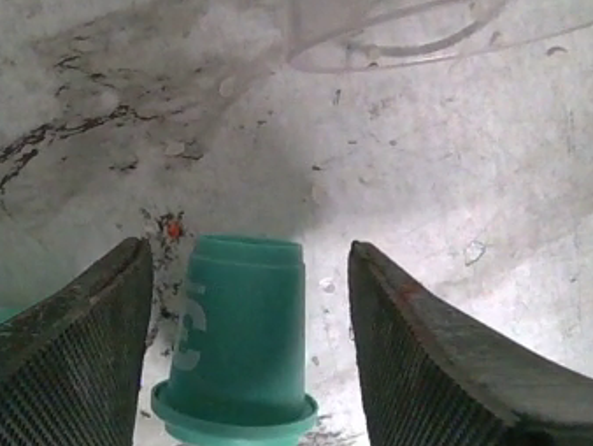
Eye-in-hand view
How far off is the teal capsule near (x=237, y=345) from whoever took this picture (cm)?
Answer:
About 14.0 cm from the camera.
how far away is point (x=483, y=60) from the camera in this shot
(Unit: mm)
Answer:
Close to 158 mm.
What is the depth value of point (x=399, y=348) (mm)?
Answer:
Roughly 102 mm.
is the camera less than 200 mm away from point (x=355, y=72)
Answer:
yes
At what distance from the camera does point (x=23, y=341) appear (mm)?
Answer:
I'd estimate 87 mm.
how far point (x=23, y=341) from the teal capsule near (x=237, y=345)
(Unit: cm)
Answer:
Roughly 5.8 cm in a straight line.
